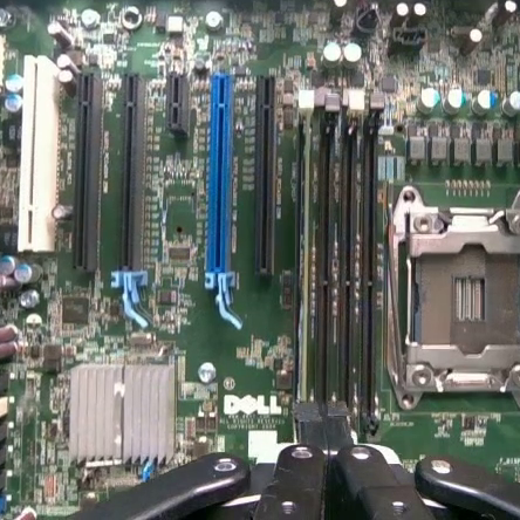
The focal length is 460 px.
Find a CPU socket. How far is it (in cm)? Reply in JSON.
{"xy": [467, 292], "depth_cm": 21.5}
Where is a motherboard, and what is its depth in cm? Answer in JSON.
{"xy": [257, 206], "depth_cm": 21.3}
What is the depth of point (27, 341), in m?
0.213
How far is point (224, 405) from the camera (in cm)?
21.4
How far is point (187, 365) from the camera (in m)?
0.214
